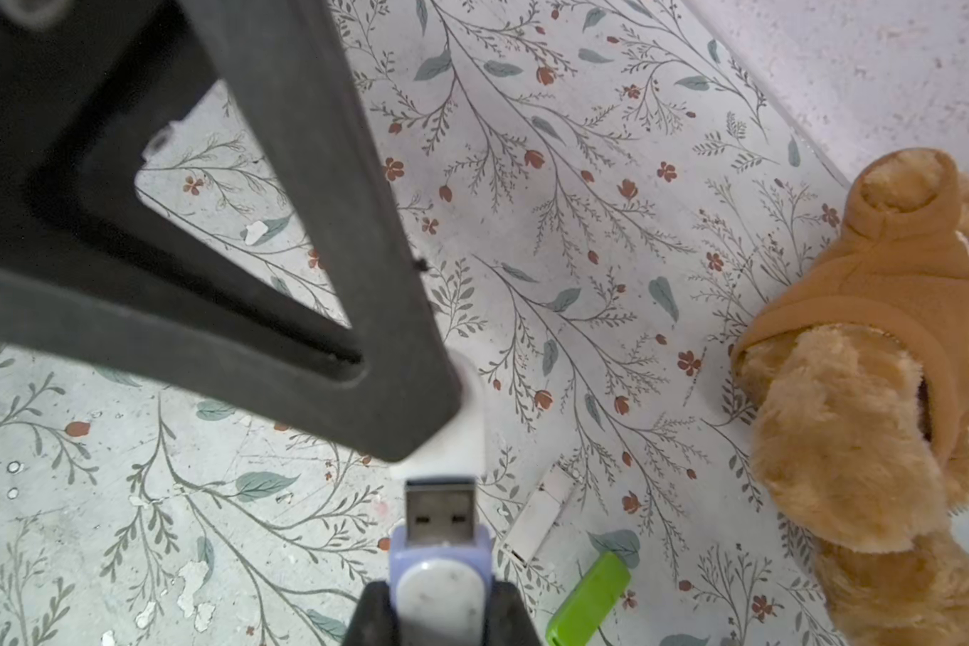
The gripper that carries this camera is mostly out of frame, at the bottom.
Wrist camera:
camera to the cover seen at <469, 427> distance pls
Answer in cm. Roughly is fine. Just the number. 8
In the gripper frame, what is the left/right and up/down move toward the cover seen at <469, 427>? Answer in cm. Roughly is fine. right 0, up 4
